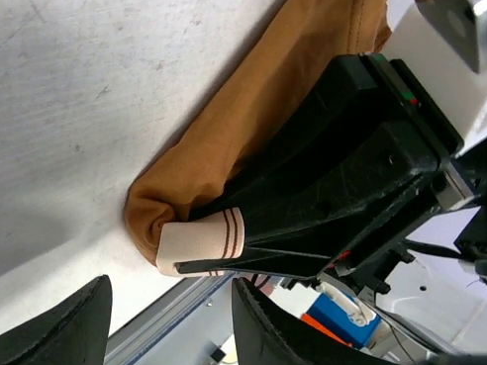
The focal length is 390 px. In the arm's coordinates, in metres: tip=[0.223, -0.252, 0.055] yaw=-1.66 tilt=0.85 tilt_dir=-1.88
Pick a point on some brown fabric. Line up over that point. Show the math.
Brown fabric: pixel (314, 29)
Where the gripper would land: (99, 219)
Offset right in the image ≈ 0.124 m
Offset up in the image ≈ 0.033 m
Image right, in the arm's axes = (cos(yaw), sin(yaw)) = (cos(-1.66), sin(-1.66)) = (-0.089, -0.996)
Image up, in the arm's axes = (-sin(yaw), cos(yaw)) = (0.996, -0.089)
Move = offset right × image right + offset up × image up = 0.124 × (-0.089, -0.996) + 0.033 × (0.996, -0.089) = (0.022, -0.126) m
Goal = tip + move = (0.223, -0.252) + (0.022, -0.126) = (0.245, -0.378) m
Distance to move = √(0.022² + (-0.126)²) = 0.128 m
Already lined up (within 0.02 m)? 0.128 ≥ 0.02, so no
